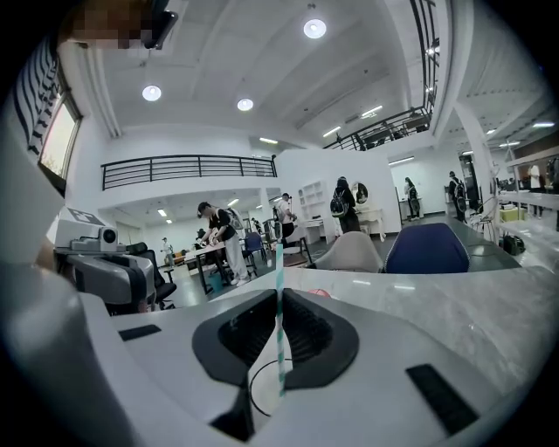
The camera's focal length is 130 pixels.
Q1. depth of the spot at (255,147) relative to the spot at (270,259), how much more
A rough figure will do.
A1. 5 ft.

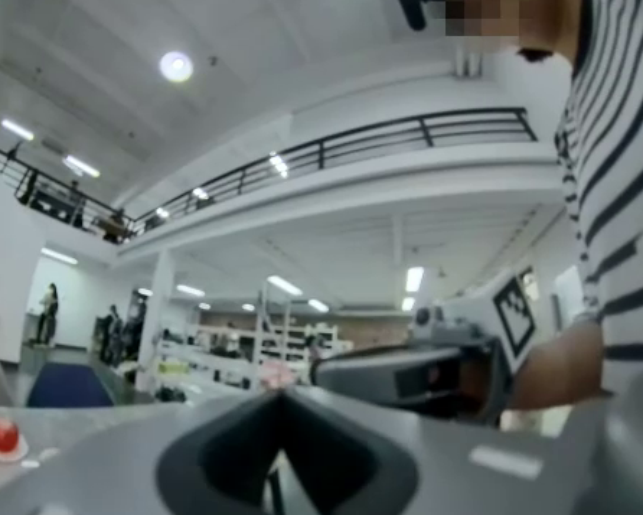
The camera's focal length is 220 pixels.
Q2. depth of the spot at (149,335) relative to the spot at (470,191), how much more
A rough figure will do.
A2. 2 ft.

